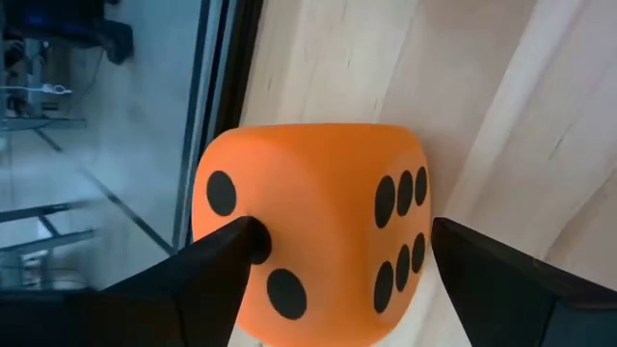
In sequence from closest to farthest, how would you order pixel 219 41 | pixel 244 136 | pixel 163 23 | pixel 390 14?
pixel 244 136 → pixel 390 14 → pixel 219 41 → pixel 163 23

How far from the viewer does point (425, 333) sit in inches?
6.48

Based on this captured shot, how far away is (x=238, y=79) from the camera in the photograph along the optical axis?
0.22 meters

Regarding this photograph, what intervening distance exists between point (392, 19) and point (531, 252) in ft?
0.41

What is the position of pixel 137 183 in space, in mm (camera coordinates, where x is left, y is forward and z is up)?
(966, 1721, -38)

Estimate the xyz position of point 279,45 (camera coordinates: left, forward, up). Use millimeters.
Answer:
(21, 198, 83)

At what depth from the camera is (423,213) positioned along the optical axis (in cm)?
14.2

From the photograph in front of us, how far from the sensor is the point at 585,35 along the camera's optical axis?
117mm

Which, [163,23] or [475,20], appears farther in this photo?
[163,23]

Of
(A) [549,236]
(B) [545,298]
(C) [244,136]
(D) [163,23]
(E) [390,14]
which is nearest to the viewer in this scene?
(B) [545,298]

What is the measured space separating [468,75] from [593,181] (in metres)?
0.07

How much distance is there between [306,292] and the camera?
3.99 inches

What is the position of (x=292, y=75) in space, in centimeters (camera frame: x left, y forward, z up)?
(1.2, 19.4, 6.3)

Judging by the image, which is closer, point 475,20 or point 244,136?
point 244,136

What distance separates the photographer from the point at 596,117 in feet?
0.39

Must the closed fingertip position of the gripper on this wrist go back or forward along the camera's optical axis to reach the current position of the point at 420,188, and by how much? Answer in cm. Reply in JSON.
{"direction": "forward", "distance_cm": 2.8}

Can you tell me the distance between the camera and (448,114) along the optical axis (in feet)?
0.48

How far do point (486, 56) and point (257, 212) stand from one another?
0.389 ft

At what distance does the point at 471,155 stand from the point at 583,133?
4.0cm

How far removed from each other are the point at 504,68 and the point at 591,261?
8.6 cm

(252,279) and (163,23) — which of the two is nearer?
(252,279)

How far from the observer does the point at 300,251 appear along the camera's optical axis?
0.10 meters

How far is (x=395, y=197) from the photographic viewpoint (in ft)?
0.38

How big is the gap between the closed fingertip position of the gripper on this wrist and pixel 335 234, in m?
0.02

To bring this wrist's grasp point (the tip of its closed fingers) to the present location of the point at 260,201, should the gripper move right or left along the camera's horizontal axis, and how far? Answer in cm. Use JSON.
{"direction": "left", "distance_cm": 2.7}

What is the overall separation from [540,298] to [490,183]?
8.8 cm

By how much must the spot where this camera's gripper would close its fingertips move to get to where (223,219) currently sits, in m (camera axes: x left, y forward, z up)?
(0.043, 0.006, 0.003)
